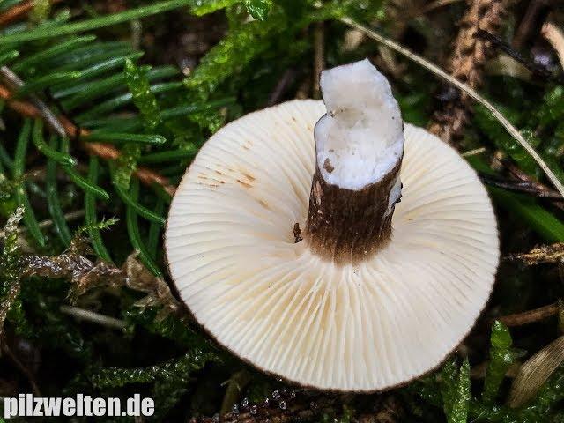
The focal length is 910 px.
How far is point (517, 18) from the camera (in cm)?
18.7
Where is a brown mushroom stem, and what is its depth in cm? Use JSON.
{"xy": [355, 166], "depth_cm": 12.6}
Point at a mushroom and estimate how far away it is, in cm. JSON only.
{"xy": [334, 240], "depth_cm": 13.6}
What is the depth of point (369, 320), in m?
0.129
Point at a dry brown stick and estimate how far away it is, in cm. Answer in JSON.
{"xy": [530, 315], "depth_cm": 15.2}
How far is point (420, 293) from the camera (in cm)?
13.2
